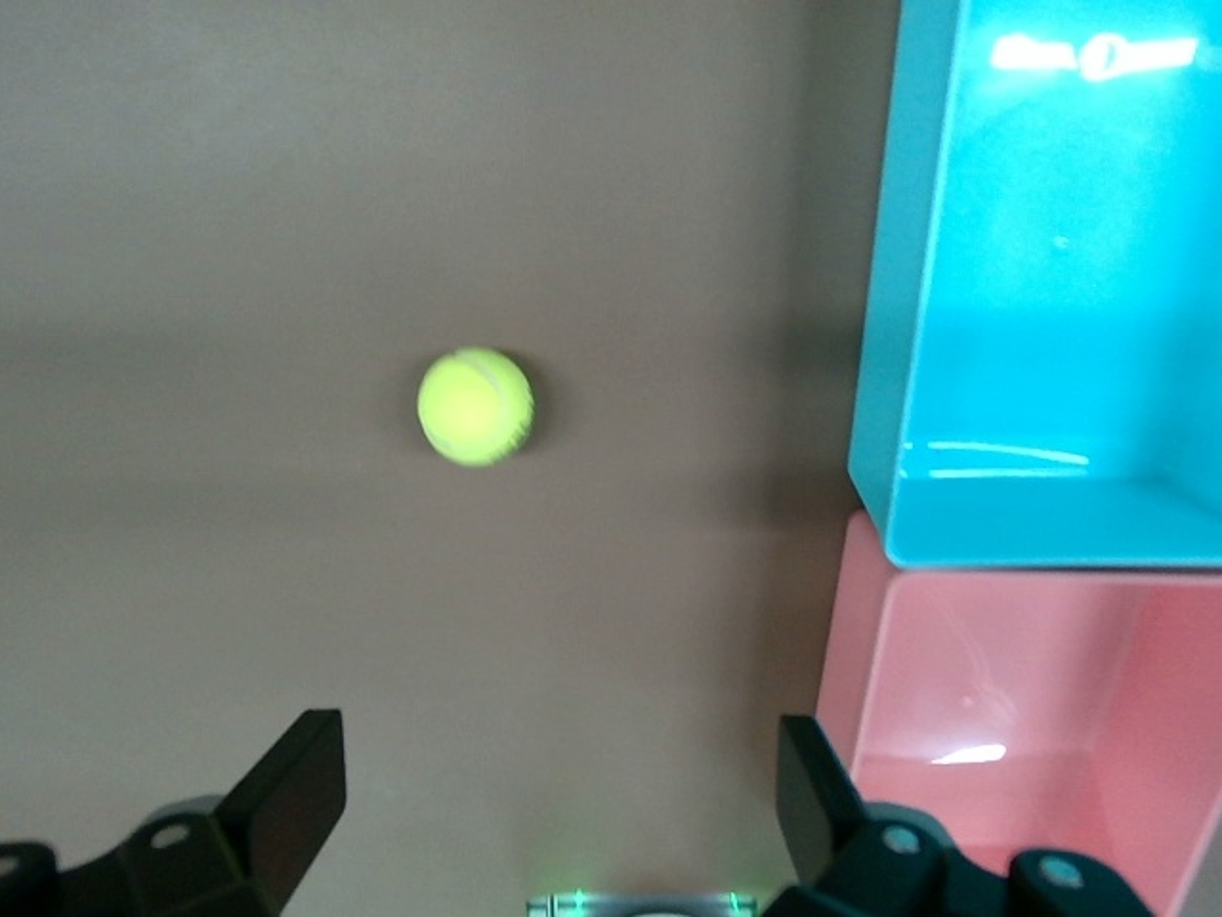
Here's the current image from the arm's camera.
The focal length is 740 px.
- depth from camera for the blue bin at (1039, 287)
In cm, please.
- Roughly 44.1cm from the viewpoint.
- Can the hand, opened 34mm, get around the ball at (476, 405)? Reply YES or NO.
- NO
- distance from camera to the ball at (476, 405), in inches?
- The camera is 16.3in from the ball at (476, 405).
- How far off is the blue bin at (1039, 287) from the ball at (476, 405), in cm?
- About 34.2cm.
